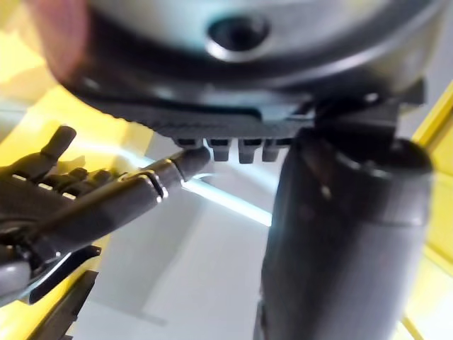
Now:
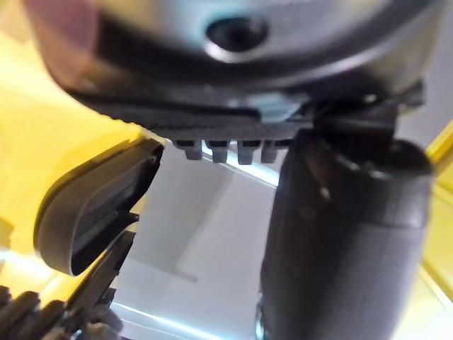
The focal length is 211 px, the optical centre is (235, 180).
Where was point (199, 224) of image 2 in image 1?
[169, 260]
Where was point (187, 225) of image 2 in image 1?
[157, 261]
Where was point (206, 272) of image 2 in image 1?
[175, 312]
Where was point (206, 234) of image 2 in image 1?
[176, 271]
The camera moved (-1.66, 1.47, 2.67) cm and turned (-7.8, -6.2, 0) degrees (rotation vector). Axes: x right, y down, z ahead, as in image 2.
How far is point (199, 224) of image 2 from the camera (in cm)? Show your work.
Same point in image 1: (169, 260)
Lens distortion: small
With the camera's turn undone = (169, 260) rotated by (7.8, 6.2, 0) degrees = (195, 227)
Shift in x = 195 - 199 = -4 px, too small to triangulate
Depth by eye ~ 77.8 cm
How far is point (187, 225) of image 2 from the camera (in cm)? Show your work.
Same point in image 1: (157, 261)
Lens distortion: small
With the camera's turn undone = (157, 261) rotated by (7.8, 6.2, 0) degrees = (185, 227)
Shift in x = 185 - 187 = -2 px, too small to triangulate
Depth by eye ~ 78.0 cm
